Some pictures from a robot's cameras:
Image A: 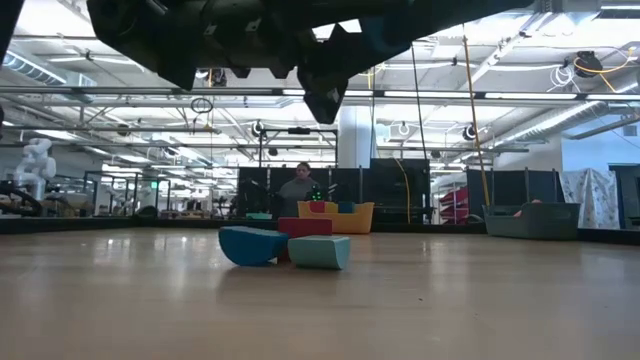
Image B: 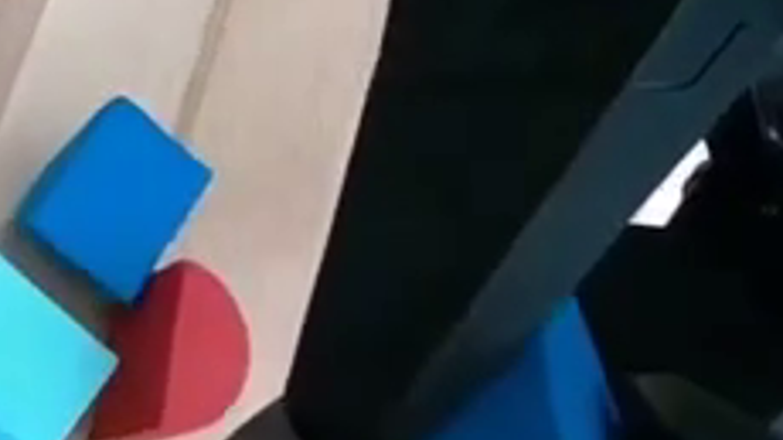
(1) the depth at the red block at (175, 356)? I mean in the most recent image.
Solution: 23.8 centimeters
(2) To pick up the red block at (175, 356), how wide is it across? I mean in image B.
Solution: 3.1 centimeters
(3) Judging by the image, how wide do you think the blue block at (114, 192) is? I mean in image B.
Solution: 3.1 centimeters
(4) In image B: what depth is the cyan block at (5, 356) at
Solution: 22.2 centimeters
